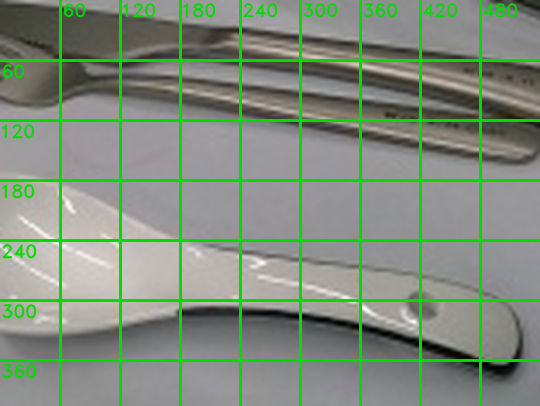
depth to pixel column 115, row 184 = 200mm.
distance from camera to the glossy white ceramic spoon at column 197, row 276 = 172mm.
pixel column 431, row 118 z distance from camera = 199mm.
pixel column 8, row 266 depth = 171mm.
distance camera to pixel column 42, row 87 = 226mm.
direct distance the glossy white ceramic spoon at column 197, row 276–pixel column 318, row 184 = 41mm.
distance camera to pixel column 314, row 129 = 205mm.
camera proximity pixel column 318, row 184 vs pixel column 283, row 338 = Pixel column 283, row 338.
